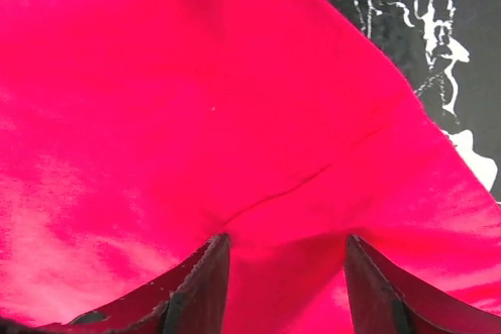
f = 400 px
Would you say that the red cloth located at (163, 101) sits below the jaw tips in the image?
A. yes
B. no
B. no
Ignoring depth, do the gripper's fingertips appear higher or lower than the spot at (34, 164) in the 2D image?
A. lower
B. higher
A. lower
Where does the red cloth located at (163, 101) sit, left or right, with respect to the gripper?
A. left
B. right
A. left
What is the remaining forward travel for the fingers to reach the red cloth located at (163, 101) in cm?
2.5 centimetres
